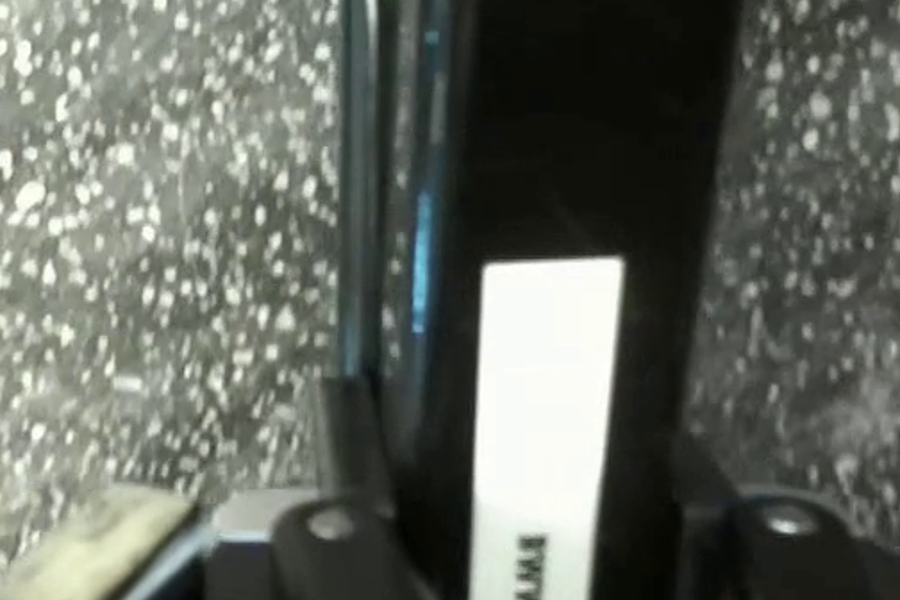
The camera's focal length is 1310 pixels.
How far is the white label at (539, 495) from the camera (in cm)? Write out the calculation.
Real size ≈ 1.3 cm
Endpoints: (473, 492), (603, 499)
Size in the image = √((603 - 473)² + (499 - 492)²) = 130 px
Depth = focal length · real size / size in the image = 1310 · 1.3 / 130 = 13.1 cm
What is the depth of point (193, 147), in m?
0.21
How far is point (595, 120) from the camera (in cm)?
11.7
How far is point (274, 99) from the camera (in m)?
0.21
